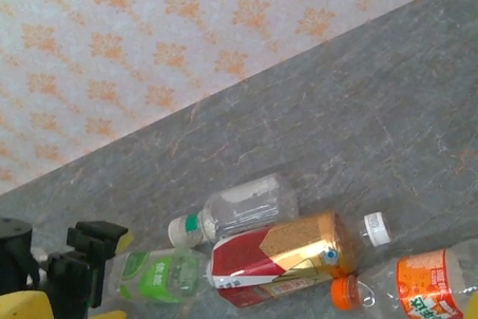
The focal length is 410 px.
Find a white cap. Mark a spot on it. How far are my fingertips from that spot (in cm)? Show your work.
Where the fingertips would meet: at (258, 310), depth ≈ 9.3 cm
White cap: at (375, 226), depth ≈ 38.6 cm
Ahead = object depth − fingertip depth = 38.6 − 9.3 = 29.3 cm
Right of the fingertips ≈ 11.1 cm
Down from the fingertips ≈ 3.2 cm
Total distance = √(ahead² + right² + down²) = √(29.3² + 11.1² + 3.2²) = 31.5 cm
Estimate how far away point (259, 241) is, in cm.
42.2
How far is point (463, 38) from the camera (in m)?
0.501
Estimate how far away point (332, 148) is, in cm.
51.5
